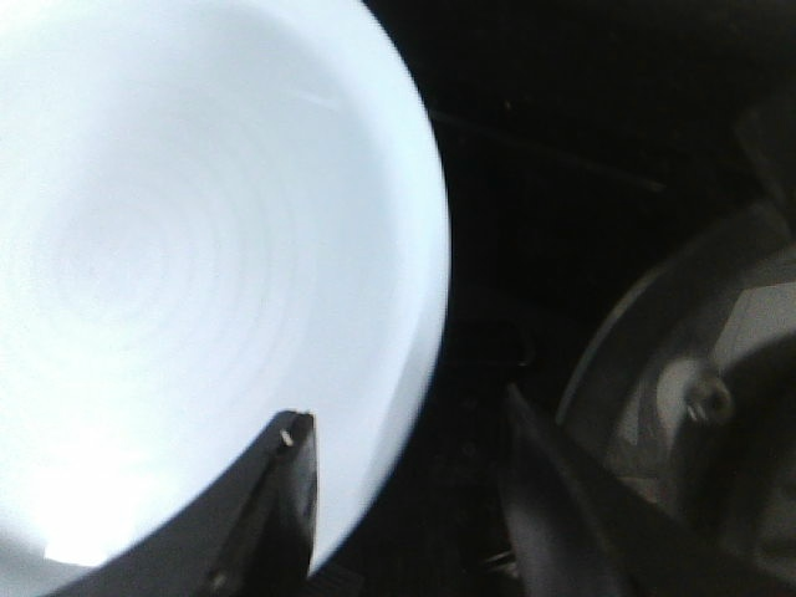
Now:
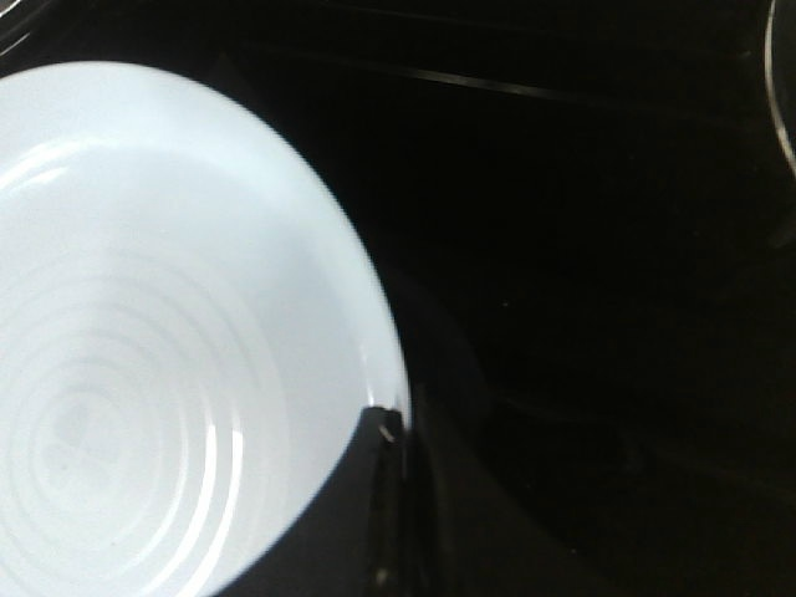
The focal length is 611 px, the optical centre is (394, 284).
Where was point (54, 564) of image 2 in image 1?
out of view
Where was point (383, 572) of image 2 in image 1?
on the gripper
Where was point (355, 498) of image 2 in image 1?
on the gripper
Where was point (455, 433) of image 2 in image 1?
on the gripper
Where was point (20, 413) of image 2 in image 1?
out of view
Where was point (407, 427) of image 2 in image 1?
on the gripper
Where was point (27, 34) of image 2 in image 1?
out of view
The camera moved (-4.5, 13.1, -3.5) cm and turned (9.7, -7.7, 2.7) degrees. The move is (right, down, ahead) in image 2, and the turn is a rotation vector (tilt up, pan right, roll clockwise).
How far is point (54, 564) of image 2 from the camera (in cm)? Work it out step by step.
Match in image 1: out of view, so can't triangulate
Estimated depth ≈ 14.3 cm
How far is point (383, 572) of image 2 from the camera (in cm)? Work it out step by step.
Match in image 1: it moves with the camera, so can't triangulate
Estimated depth ≈ 6.6 cm
